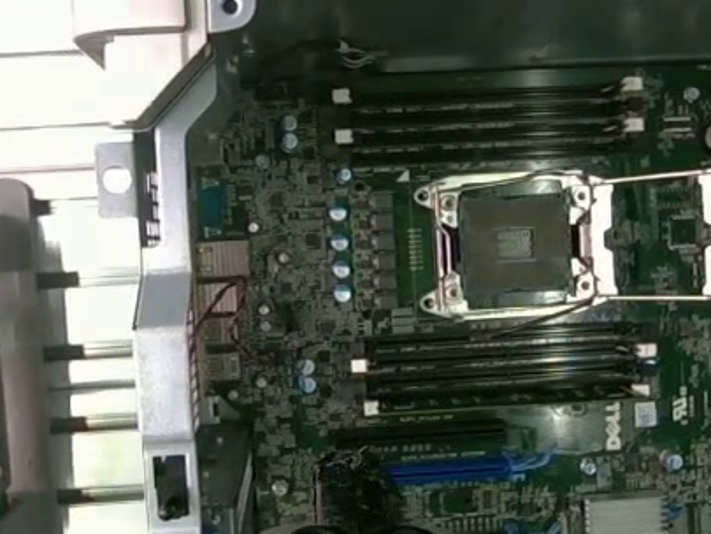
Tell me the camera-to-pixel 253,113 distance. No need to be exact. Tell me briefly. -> Depth: 35 cm.
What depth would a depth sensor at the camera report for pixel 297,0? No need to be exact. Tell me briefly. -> Somewhere near 22 cm.
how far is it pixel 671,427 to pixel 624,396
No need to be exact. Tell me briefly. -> roughly 4 cm
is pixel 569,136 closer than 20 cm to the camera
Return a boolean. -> false
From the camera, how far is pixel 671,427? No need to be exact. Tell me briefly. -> Estimated at 37 cm.
